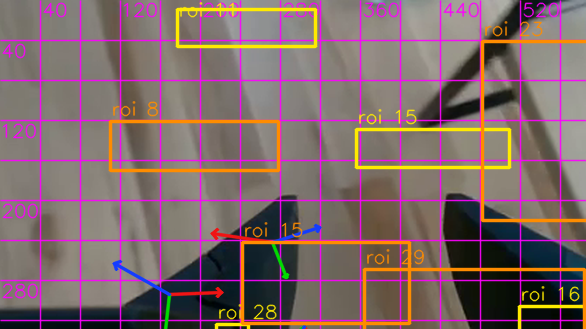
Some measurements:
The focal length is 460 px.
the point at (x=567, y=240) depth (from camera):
0.314 m
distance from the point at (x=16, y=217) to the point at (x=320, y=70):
0.229 m
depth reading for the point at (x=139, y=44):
0.341 m
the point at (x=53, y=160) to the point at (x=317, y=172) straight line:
0.181 m
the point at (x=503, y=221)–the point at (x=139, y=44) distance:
0.314 m
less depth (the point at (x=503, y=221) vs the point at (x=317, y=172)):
The point at (x=503, y=221)
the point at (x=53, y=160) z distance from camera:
0.327 m
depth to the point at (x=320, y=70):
0.336 m
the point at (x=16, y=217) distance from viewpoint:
0.321 m
